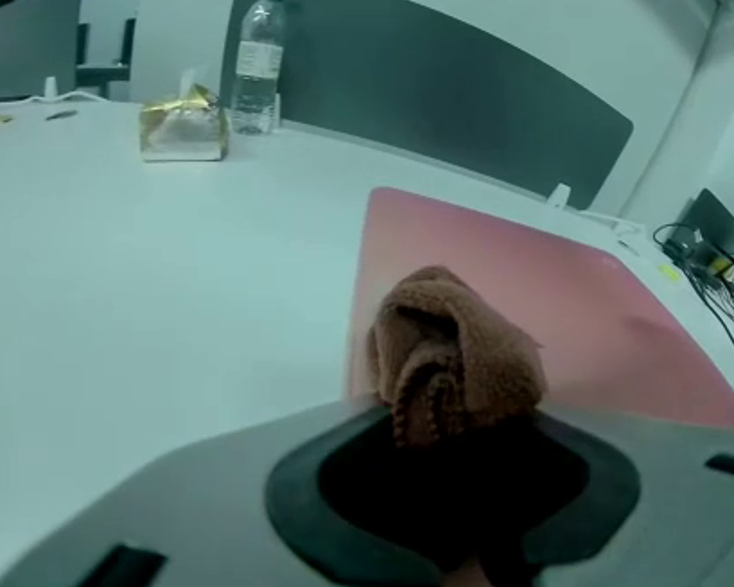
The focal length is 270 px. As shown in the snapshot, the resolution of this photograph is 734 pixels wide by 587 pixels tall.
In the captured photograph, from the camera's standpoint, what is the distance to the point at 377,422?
79 millimetres

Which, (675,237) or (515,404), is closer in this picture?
(515,404)

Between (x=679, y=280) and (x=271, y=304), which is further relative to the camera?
(x=679, y=280)

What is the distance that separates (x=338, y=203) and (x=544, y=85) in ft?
1.39

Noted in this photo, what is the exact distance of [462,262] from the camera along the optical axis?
231 millimetres

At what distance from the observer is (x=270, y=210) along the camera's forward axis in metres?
0.24

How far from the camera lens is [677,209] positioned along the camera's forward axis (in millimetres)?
473

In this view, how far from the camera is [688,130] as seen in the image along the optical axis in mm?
379

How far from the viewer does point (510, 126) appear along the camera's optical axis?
14.96 inches

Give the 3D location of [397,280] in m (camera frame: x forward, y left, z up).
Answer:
(0.198, -0.022, 0.009)

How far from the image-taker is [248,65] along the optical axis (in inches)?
11.95

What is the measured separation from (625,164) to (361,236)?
3.323ft

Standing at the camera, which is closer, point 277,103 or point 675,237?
point 277,103

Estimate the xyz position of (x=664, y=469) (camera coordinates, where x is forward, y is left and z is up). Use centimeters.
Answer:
(3.1, -5.9, -4.3)

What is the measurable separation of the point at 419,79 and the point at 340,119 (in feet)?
0.48

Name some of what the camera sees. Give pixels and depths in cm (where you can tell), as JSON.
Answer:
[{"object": "clear bottle", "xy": [259, 61]}, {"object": "bunched brown cloth", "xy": [454, 352], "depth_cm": 8.2}]

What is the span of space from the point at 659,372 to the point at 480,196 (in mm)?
346

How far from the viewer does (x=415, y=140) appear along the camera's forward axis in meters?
0.43
